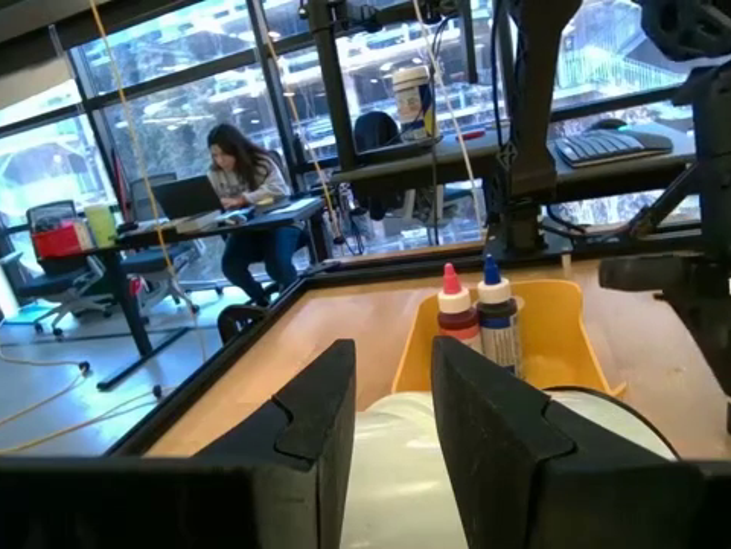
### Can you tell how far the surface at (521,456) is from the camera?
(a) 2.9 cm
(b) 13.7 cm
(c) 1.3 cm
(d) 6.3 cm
(d) 6.3 cm

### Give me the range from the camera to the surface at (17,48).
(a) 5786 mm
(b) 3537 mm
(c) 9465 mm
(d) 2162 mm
(b) 3537 mm

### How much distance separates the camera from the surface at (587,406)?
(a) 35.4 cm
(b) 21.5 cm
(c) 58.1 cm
(b) 21.5 cm

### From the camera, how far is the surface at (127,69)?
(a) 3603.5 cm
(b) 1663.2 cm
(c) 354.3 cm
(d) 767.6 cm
(c) 354.3 cm

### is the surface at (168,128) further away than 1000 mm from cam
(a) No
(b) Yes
(b) Yes

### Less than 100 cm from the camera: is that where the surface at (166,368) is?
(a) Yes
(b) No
(b) No

